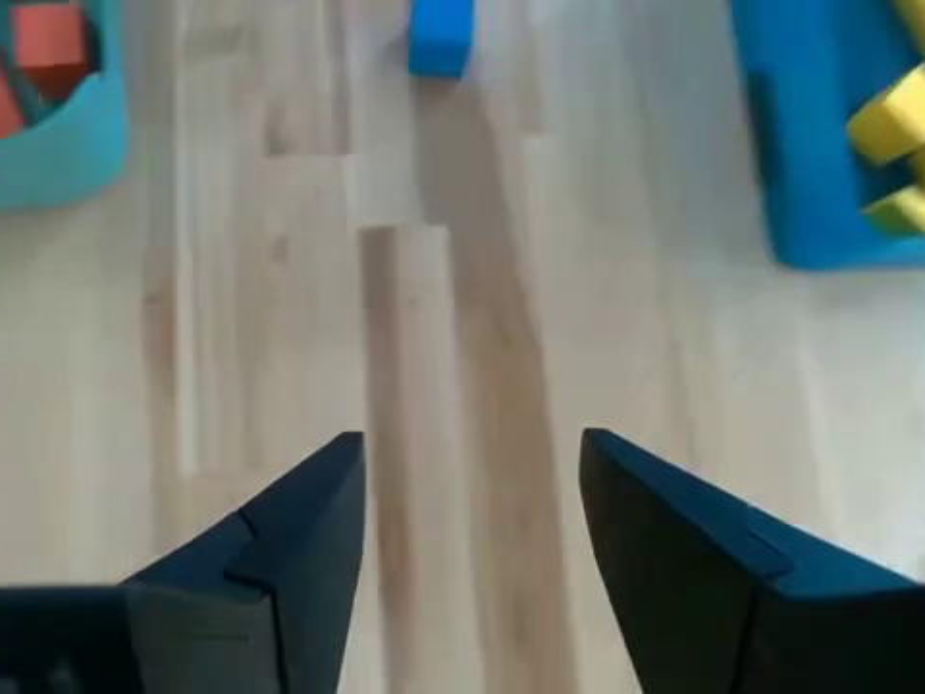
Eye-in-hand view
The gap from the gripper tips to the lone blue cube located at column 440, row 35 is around 0.255 meters.
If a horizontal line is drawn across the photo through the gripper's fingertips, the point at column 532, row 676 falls below it.
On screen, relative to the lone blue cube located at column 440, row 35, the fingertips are lower.
